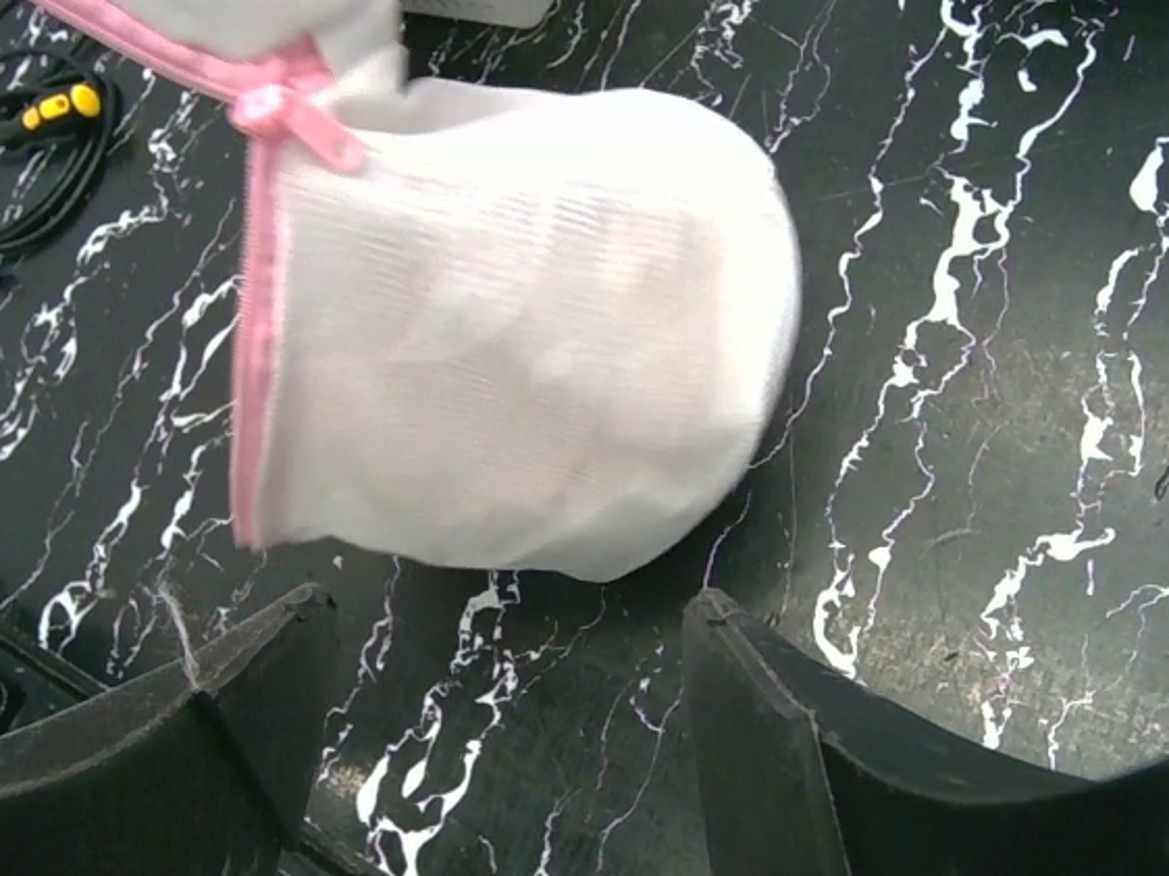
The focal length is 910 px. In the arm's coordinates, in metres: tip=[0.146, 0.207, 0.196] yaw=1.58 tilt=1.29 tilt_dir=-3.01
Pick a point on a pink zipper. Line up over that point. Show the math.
Pink zipper: at (265, 86)
Spot straight below the gripper: (729, 742)
Gap right in the picture ≈ -0.043 m
Gap up in the picture ≈ 0.109 m
Picture right, in the arm's axes = (cos(yaw), sin(yaw)) = (cos(1.58), sin(1.58)) = (-0.009, 1.000)
Picture up, in the arm's axes = (-sin(yaw), cos(yaw)) = (-1.000, -0.009)
Move = gap right × picture right + gap up × picture up = -0.043 × (-0.009, 1.000) + 0.109 × (-1.000, -0.009) = (-0.109, -0.044) m
Goal = tip + move = (0.146, 0.207) + (-0.109, -0.044) = (0.037, 0.163) m
Length of the move = √((-0.109)² + (-0.044)²) = 0.118 m
Lined up before moving (within 0.02 m)? 0.118 ≥ 0.02, so no
